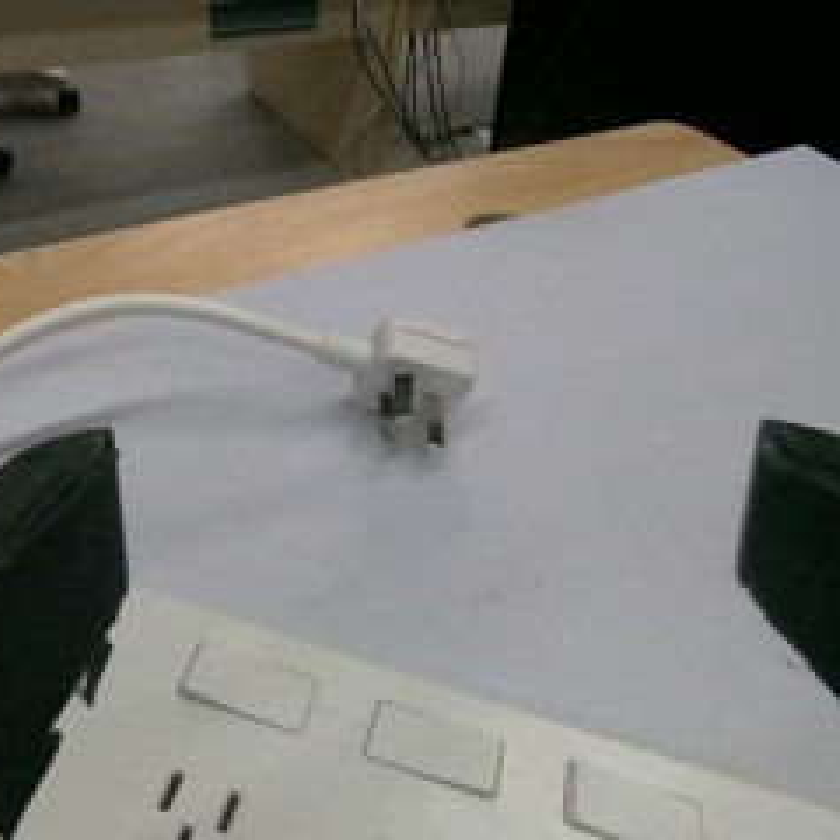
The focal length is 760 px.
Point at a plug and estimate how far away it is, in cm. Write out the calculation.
Pixel: (418, 376)
Edge pixels: (386, 435), (437, 331)
Apparent span = √((437 − 386)² + (435 − 331)²) = 116 px
Actual span ≈ 3.9 cm
Depth = focal length × actual span / apparent span = 760 × 3.9 / 116 = 25.6 cm
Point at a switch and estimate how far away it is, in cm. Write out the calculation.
Pixel: (442, 750)
Edge pixels: (371, 726), (497, 768)
Apparent span = √((497 − 371)² + (768 − 726)²) = 133 px
Actual span ≈ 2.9 cm
Depth = focal length × actual span / apparent span = 760 × 2.9 / 133 = 16.6 cm
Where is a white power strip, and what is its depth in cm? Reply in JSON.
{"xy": [246, 736], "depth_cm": 16.4}
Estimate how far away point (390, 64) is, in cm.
149.8
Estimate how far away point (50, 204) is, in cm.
155.4
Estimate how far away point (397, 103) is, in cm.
158.4
